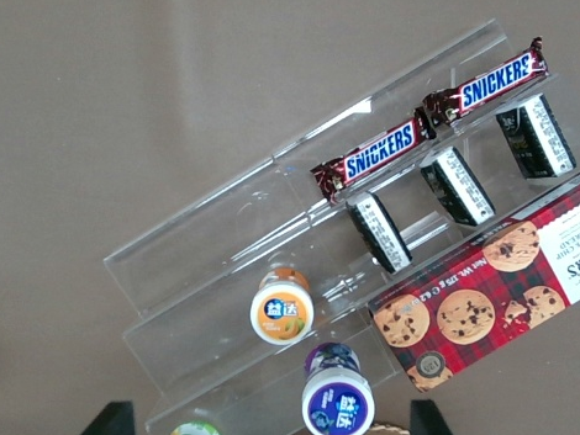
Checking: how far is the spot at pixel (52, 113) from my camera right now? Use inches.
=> 22.2 inches
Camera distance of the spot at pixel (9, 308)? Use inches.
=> 23.0 inches
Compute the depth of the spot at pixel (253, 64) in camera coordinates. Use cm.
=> 55.7 centimetres
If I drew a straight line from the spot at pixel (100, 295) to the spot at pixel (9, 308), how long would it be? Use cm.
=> 10.7 centimetres
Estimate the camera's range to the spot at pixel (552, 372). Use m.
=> 0.573 metres
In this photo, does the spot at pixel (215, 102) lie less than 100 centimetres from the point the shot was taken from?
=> Yep
